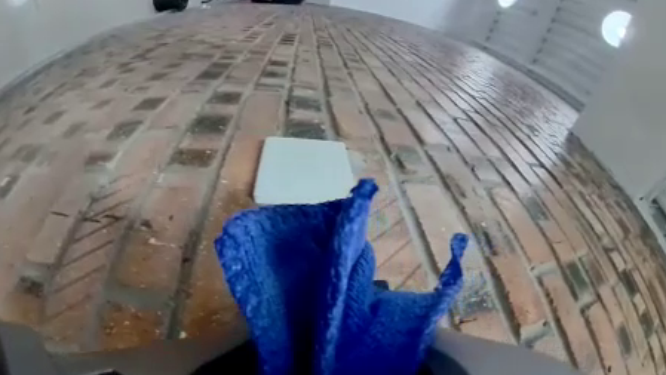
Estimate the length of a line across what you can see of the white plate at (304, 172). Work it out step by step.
True span ≈ 8.9 cm
Edges: (257, 171), (352, 171)
Apparent span = 352 − 257 = 95 px
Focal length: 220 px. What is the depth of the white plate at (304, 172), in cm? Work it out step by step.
Distance = focal length × true span ÷ apparent span = 220 × 8.9 ÷ 95 = 20.6 cm
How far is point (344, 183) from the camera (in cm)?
20.5
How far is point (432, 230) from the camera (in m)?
0.196
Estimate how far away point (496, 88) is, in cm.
73.8
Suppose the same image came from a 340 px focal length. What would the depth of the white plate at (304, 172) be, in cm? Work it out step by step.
Distance = focal length × true span ÷ apparent span = 340 × 8.9 ÷ 95 = 31.9 cm
